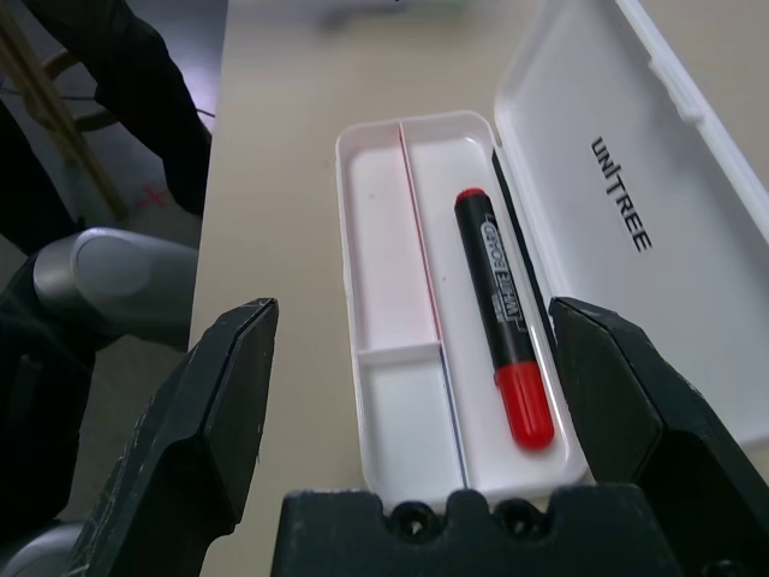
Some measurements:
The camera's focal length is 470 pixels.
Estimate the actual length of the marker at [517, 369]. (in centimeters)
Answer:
about 12.5 centimeters
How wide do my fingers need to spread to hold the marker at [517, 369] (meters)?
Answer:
about 0.016 meters
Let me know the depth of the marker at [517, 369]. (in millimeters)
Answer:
about 192 millimeters
